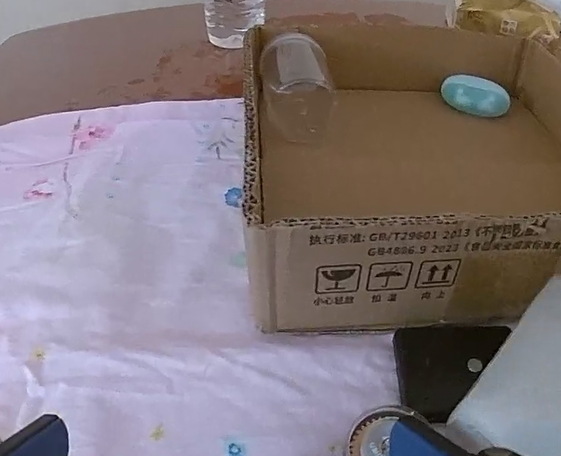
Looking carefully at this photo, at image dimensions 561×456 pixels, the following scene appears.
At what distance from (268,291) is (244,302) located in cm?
4.6

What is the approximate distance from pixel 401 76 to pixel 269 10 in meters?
0.270

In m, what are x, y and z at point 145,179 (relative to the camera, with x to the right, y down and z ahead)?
(-0.095, -0.035, 0.355)

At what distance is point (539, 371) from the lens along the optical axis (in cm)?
18.6

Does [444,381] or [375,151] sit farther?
[375,151]

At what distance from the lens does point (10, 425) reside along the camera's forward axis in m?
0.214

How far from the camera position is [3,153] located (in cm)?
39.1

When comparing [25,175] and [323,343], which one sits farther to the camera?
[25,175]

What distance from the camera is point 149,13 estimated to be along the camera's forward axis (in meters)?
0.640

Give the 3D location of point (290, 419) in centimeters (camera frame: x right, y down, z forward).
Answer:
(0.6, 8.8, 22.6)

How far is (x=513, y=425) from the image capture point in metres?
0.178

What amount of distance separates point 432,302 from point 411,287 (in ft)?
0.063

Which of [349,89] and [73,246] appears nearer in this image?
[73,246]

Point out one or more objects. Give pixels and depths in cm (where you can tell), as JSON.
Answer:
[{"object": "white container", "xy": [550, 381], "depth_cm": 18.4}, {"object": "cardboard box", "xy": [463, 277], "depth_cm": 23.5}, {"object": "clear glass", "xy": [297, 88]}, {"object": "pink cloth", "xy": [28, 277], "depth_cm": 28.7}]

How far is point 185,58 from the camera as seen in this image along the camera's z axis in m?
0.517

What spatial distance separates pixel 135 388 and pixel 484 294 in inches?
7.11

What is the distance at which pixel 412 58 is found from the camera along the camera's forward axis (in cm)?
41.6

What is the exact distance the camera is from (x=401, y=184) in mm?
334
